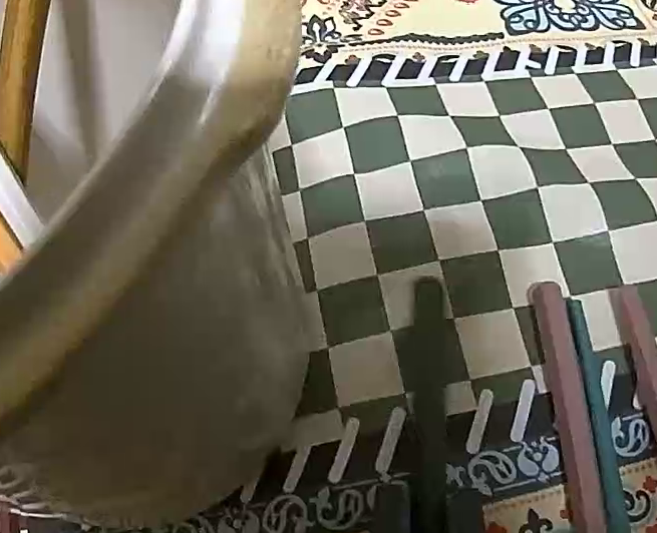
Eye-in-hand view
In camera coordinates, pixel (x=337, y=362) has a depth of 13.7 centimetres.
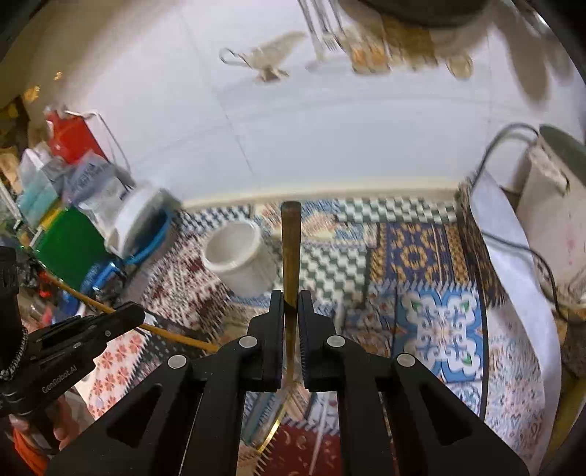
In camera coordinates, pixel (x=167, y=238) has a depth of 49.1 centimetres.
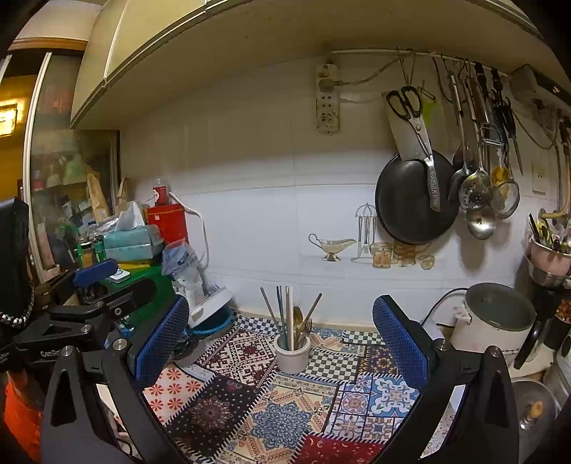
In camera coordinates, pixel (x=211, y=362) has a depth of 54.3 centimetres.
